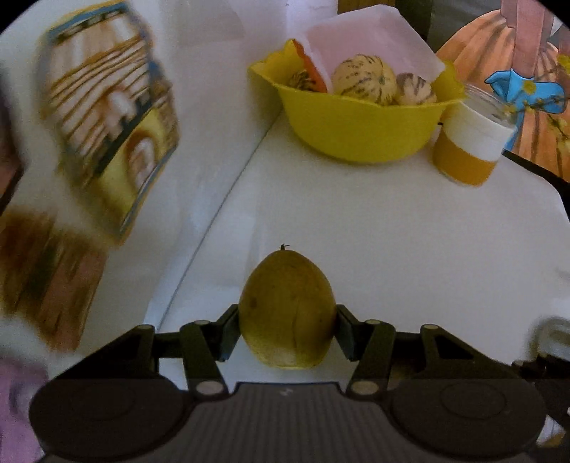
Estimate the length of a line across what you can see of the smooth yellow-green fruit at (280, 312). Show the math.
Actual size ≈ 6.2 cm
Edges: (273, 367), (289, 250)
Size in pixels = √((289 − 273)² + (367 − 250)²) = 118 px
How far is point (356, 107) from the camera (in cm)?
17.8
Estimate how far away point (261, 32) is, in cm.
20.4
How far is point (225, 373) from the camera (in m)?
0.146
